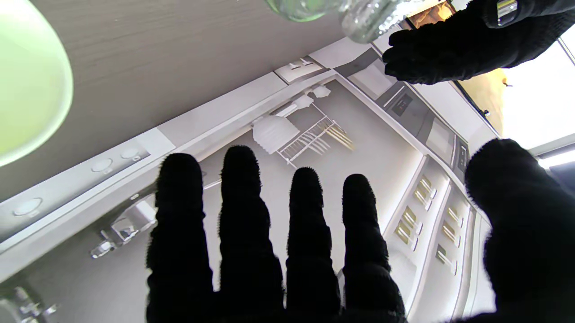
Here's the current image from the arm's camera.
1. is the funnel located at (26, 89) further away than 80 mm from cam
yep
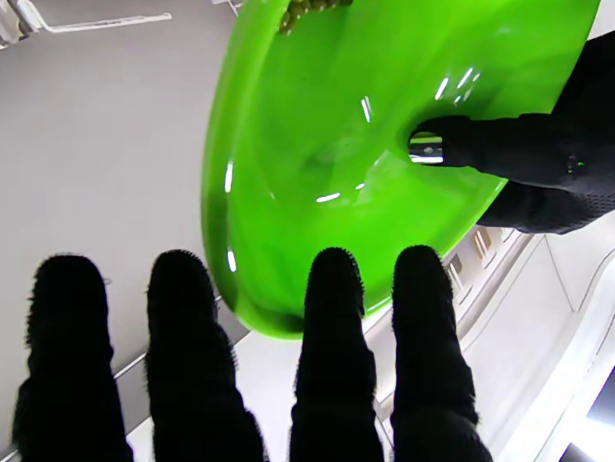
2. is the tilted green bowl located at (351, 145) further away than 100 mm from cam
yep
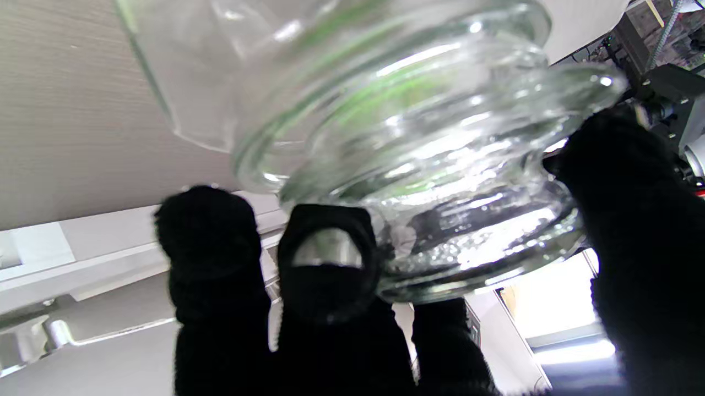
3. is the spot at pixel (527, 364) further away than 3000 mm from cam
nope
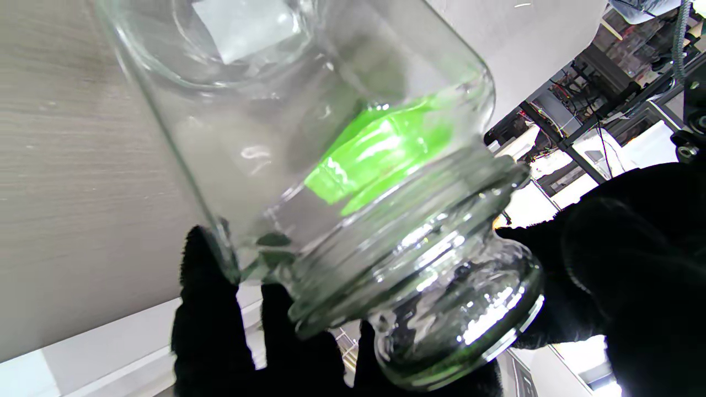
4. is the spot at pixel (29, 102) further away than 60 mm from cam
yep
